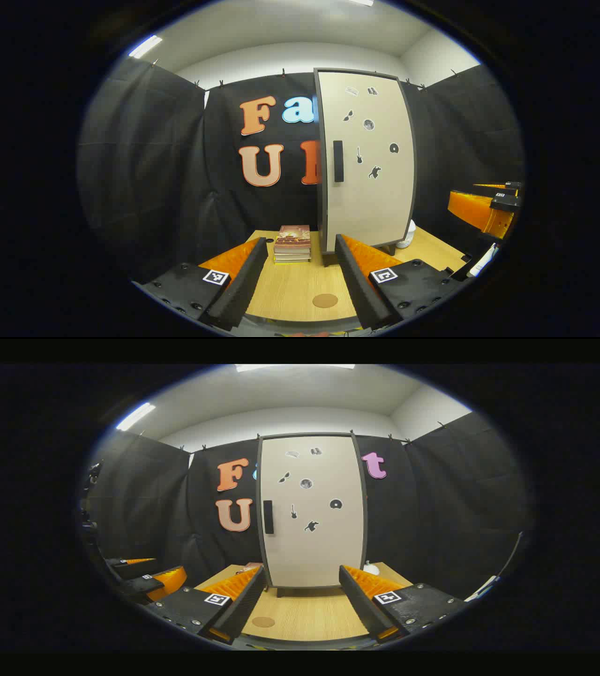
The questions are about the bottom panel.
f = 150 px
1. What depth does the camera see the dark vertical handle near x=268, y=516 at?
around 51.6 centimeters
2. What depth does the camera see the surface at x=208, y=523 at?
around 100.8 centimeters
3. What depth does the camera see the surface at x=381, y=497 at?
around 101.7 centimeters
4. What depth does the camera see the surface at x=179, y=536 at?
around 85.5 centimeters
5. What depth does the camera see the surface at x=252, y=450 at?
around 103.6 centimeters
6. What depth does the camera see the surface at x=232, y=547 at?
around 103.3 centimeters
